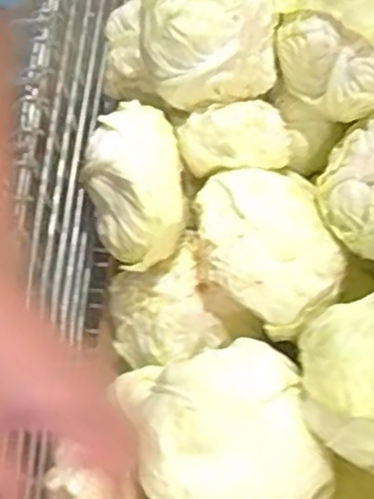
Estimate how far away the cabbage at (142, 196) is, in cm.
70.3
